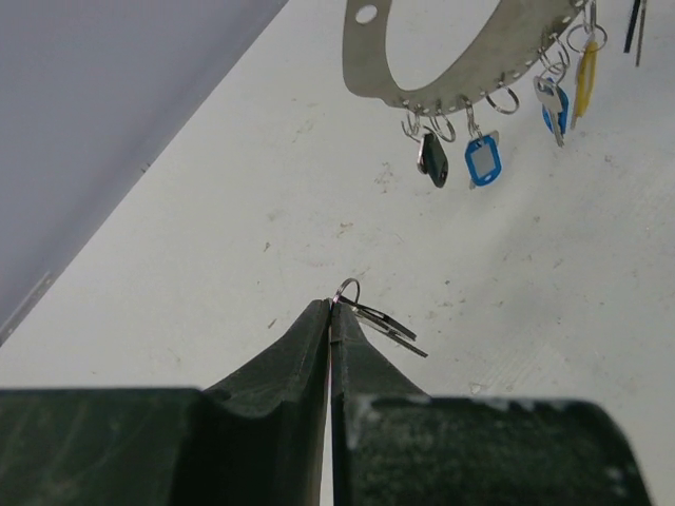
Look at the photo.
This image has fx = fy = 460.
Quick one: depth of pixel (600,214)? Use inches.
Maybe 14.5 inches.
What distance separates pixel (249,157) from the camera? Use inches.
Somewhere near 23.2 inches.
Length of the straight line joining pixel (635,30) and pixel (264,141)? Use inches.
~16.3 inches
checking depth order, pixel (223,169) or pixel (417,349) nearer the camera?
The closer one is pixel (417,349).
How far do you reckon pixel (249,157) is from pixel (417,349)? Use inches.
About 13.3 inches, straight-line.
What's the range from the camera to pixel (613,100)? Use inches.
About 15.8 inches from the camera.
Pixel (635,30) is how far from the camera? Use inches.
About 16.4 inches.
